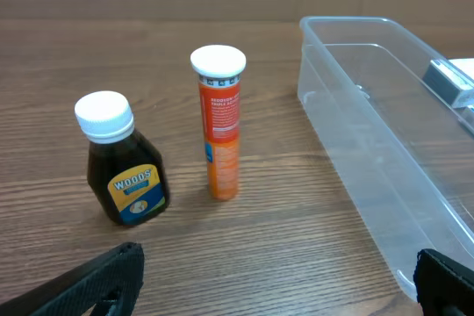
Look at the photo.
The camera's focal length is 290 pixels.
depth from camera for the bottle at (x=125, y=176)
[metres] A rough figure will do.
0.20 metres.
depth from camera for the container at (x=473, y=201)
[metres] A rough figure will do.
0.29 metres.
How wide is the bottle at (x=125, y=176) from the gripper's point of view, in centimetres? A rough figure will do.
4 centimetres.
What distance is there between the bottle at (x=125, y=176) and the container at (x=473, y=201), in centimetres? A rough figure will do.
32 centimetres.
